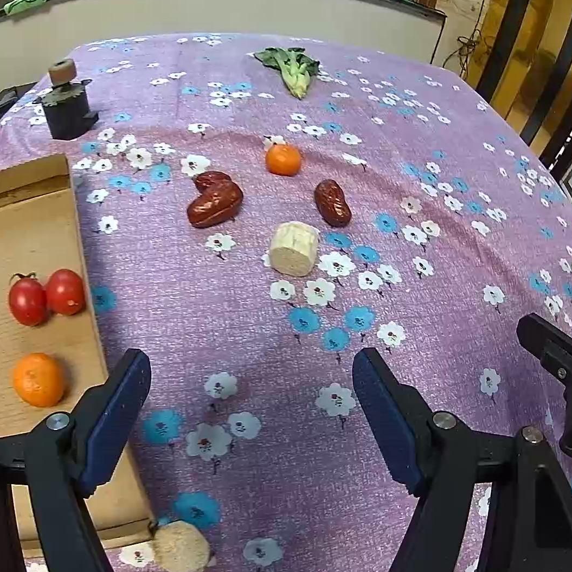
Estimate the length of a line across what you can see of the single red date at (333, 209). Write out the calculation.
True span ≈ 4.5 cm
Edge pixels: (322, 180), (341, 228)
Span in the image = √((341 - 322)² + (228 - 180)²) = 52 px
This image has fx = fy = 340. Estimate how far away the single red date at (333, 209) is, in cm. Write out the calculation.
Distance from the camera = focal length · true span / span in the image = 340 · 4.5 / 52 = 29.4 cm
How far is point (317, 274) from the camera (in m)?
0.25
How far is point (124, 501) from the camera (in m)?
0.15
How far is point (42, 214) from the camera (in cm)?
26.1
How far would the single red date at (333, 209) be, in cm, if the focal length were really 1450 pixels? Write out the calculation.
Distance from the camera = focal length · true span / span in the image = 1450 · 4.5 / 52 = 125.5 cm
